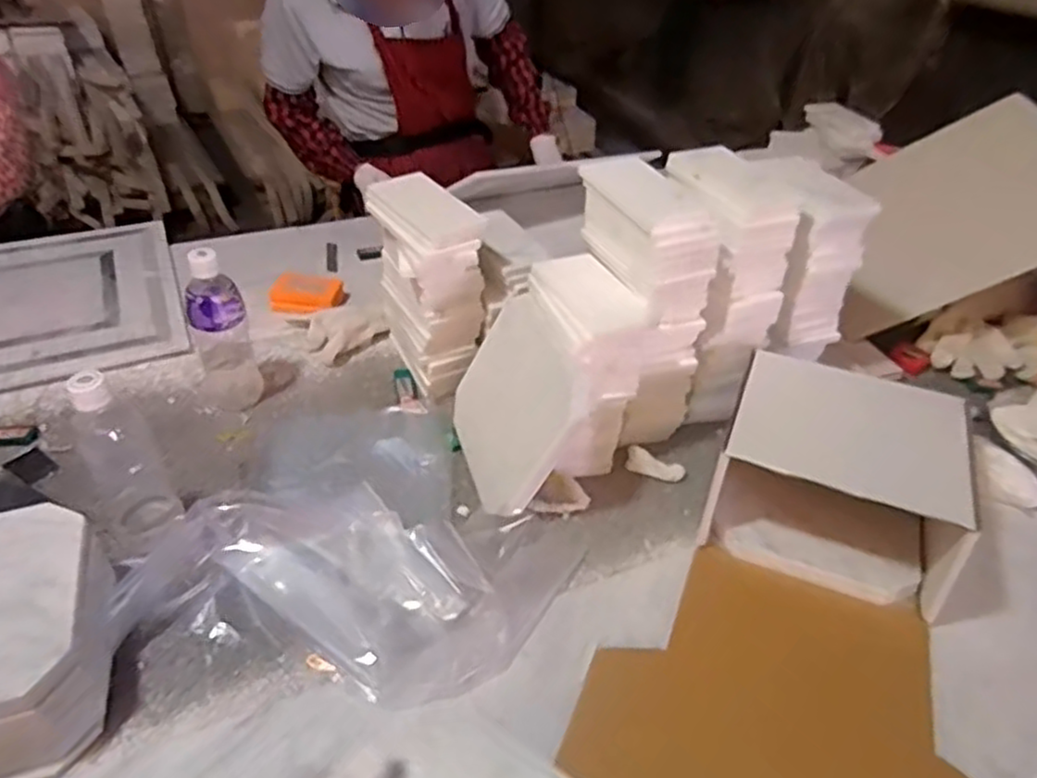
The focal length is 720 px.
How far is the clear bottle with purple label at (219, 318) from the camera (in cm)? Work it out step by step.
Edges: (199, 246), (239, 411)
Real size ≈ 20.4 cm
Size in pixels = √((239 - 199)² + (411 - 246)²) = 170 px
Distance from the camera = focal length × real size / size in pixels = 720 × 20.4 / 170 = 86.4 cm
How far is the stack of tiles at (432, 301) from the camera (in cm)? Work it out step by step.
Edges: (410, 174), (452, 393)
Real size ≈ 28.6 cm
Size in pixels = √((452 - 410)² + (393 - 174)²) = 223 px
Distance from the camera = focal length × real size / size in pixels = 720 × 28.6 / 223 = 92.3 cm
